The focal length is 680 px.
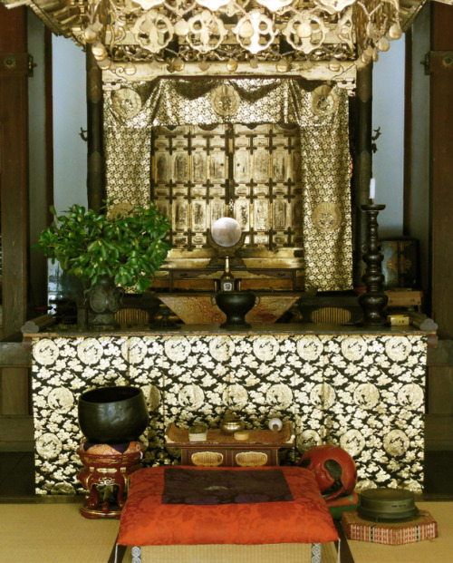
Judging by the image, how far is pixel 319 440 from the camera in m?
3.63

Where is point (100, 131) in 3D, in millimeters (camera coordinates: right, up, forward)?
(-1283, 1517, 6875)

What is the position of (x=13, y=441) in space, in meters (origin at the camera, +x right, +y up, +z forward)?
(-1.54, -1.15, 4.90)

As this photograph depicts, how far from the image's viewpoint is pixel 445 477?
4023 mm

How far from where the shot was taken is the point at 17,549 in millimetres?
2900

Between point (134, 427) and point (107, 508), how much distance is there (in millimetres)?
406

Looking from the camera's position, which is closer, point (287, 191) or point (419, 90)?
point (419, 90)

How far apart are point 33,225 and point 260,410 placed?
10.2 feet

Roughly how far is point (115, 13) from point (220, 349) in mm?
1771

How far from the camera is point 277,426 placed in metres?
3.45

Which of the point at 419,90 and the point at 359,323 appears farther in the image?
the point at 419,90

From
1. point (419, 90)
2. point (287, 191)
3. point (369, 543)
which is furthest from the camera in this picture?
point (287, 191)

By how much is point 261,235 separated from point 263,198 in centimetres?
40

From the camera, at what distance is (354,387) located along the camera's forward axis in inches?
142

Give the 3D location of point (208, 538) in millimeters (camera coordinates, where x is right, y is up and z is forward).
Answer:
(-67, -978, 2584)

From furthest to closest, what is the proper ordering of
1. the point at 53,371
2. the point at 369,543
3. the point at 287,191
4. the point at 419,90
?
1. the point at 287,191
2. the point at 419,90
3. the point at 53,371
4. the point at 369,543

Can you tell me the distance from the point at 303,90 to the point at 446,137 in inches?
83.9

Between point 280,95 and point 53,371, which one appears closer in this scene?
point 53,371

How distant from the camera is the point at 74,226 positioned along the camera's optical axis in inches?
144

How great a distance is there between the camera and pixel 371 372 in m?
3.61

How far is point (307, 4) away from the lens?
245 inches

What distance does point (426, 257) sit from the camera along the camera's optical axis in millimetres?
6270

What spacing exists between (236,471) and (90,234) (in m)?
1.52
